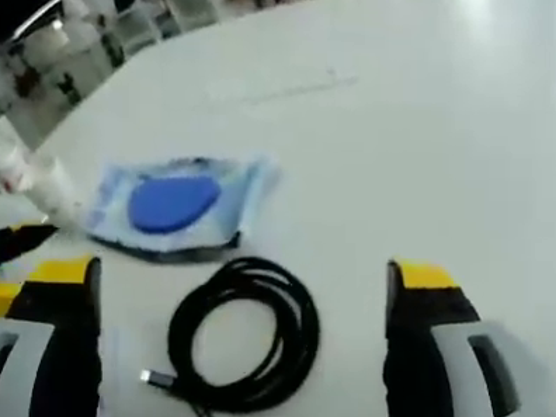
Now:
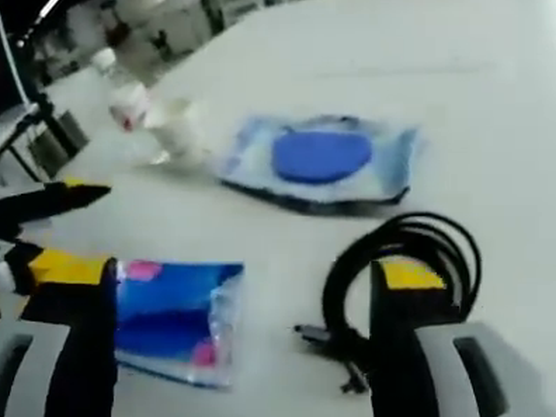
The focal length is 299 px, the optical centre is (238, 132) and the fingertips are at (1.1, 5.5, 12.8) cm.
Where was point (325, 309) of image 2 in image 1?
[171, 356]
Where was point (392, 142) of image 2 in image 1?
[240, 179]
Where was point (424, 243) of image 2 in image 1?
[253, 287]
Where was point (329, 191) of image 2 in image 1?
[173, 240]
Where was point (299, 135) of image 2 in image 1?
[155, 182]
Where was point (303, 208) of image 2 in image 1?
[154, 258]
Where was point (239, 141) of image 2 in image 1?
[102, 193]
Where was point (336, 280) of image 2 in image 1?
[177, 328]
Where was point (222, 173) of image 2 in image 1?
[88, 227]
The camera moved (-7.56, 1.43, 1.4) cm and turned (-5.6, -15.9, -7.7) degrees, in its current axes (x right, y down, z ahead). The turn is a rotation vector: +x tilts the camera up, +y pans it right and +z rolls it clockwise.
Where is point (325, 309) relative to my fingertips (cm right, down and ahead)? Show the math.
Same point in image 1: (171, 356)
Lens distortion: too large to triangulate
Depth by eye ≈ 16.8 cm
Right of the camera ≈ 5.8 cm
Down from the camera ≈ 11.8 cm
Offset = (right, down, depth) - fingertips = (5.8, 11.8, 16.8) - (1.1, 5.5, 12.8) = (4.7, 6.3, 4.0) cm
Between the fingers? no
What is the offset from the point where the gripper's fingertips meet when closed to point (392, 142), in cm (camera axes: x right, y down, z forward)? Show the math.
Same point in image 1: (240, 179)
Lens distortion: too large to triangulate
Depth by eye ≈ 26.6 cm
Right of the camera ≈ 15.1 cm
Down from the camera ≈ 1.0 cm
Offset = (right, down, depth) - fingertips = (15.1, 1.0, 26.6) - (1.1, 5.5, 12.8) = (14.0, -4.5, 13.8) cm
Between the fingers? no
